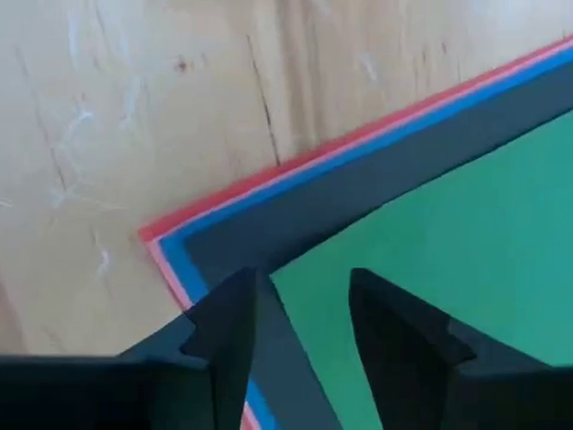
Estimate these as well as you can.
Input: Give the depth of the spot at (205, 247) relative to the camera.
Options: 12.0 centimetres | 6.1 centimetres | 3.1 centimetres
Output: 12.0 centimetres
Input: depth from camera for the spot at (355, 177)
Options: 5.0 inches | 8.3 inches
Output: 5.0 inches
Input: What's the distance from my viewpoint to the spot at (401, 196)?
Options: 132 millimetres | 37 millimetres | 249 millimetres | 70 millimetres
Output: 132 millimetres
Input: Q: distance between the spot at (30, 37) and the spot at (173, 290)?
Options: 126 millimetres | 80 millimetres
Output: 80 millimetres
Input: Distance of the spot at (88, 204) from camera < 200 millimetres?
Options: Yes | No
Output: Yes
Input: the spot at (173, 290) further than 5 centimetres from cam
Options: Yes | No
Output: Yes
